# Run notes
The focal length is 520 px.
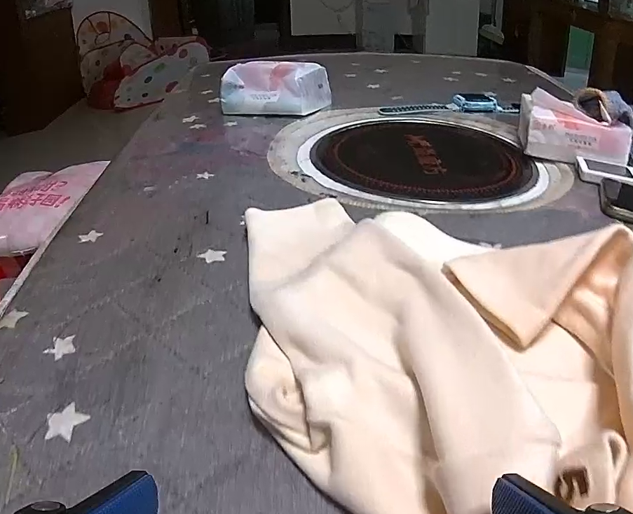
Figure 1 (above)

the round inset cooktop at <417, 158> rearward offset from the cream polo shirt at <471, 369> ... 336 mm
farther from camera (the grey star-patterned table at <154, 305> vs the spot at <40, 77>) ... the spot at <40, 77>
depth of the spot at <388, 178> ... 491 mm
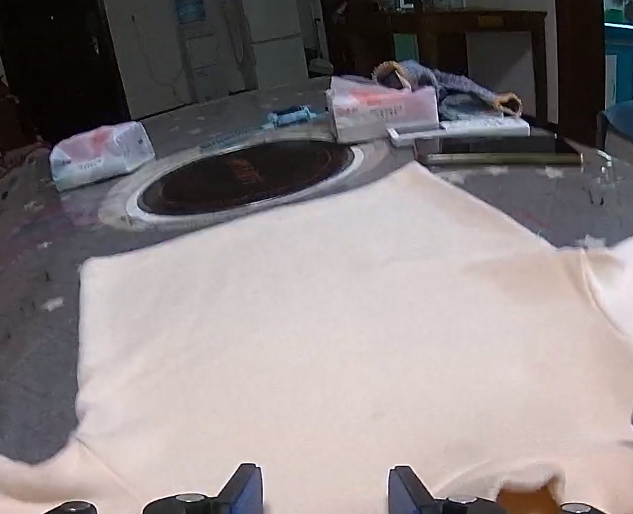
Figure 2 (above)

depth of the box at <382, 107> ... 571 mm
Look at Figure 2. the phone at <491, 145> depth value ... 503 mm
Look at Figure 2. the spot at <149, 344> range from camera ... 272 mm
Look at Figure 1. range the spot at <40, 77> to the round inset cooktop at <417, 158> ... 3588 mm
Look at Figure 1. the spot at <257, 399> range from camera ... 235 mm
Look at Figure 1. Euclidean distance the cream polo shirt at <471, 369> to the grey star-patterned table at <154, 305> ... 210 mm
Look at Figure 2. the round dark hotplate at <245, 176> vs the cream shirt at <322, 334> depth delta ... 296 mm
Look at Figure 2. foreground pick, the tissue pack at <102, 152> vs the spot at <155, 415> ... the spot at <155, 415>
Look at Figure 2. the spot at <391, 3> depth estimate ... 4234 mm
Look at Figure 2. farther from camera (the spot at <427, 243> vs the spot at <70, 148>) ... the spot at <70, 148>
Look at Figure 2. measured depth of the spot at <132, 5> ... 4229 mm
